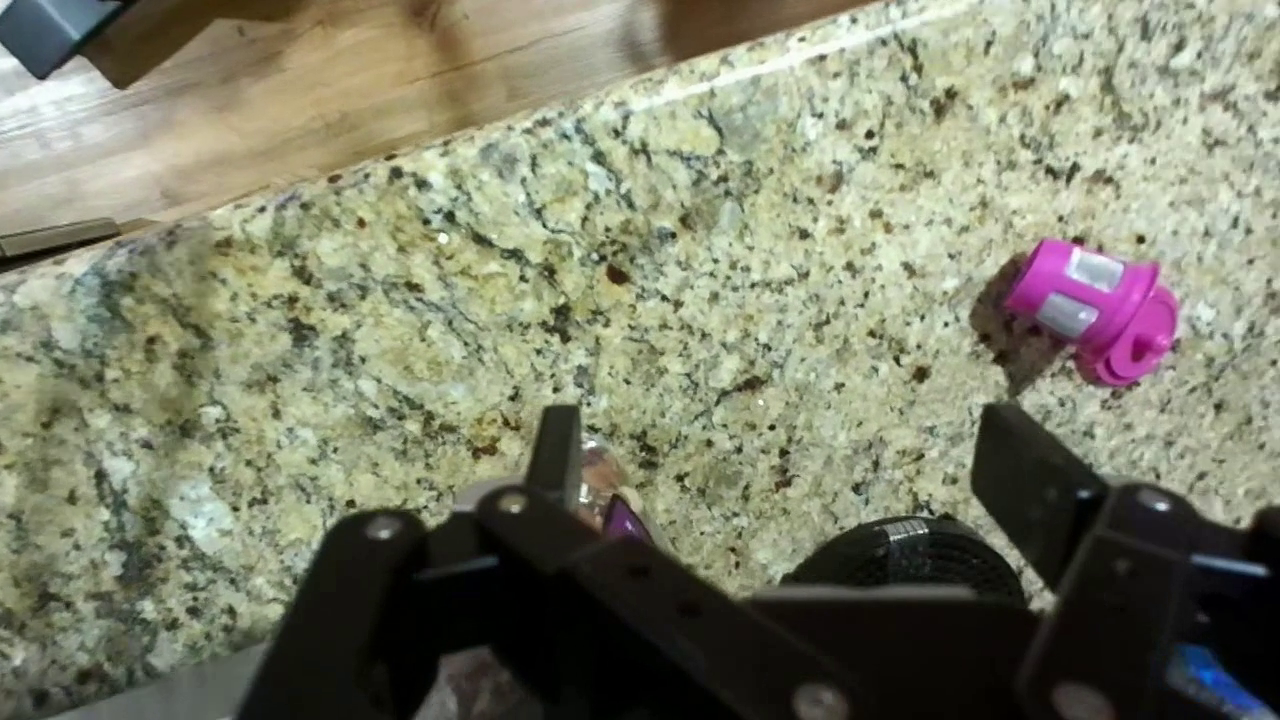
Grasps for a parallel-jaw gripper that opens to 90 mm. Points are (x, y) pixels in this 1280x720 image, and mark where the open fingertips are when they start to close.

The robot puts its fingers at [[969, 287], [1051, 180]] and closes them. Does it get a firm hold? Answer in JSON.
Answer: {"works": false, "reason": "misses"}

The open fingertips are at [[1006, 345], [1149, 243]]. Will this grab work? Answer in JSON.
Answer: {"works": true}

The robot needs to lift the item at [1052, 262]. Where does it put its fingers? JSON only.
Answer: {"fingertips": [[1021, 364], [1116, 210]]}

